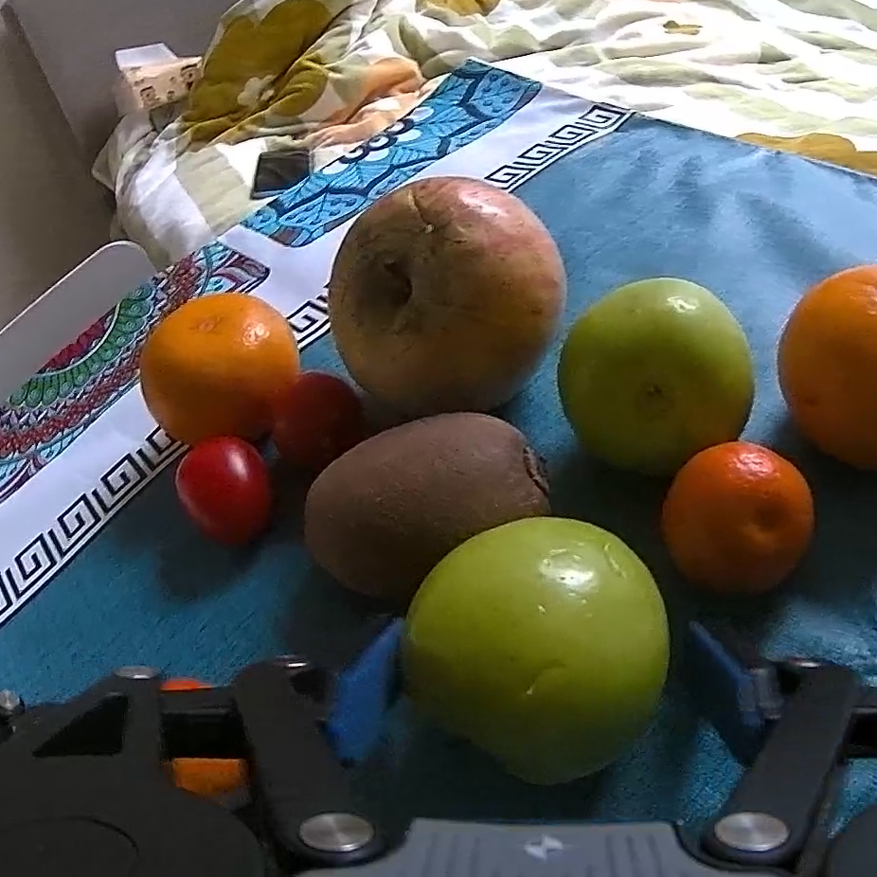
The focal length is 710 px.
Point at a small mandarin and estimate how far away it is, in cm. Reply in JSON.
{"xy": [736, 518], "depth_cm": 15.6}
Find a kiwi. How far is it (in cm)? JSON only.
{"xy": [423, 499], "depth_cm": 16.6}
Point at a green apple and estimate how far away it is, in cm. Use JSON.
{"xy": [537, 646], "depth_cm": 12.5}
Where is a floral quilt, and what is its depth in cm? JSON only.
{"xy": [722, 49], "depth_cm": 84.7}
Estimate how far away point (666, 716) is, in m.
0.155
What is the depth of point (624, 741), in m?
0.132
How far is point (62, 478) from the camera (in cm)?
24.7
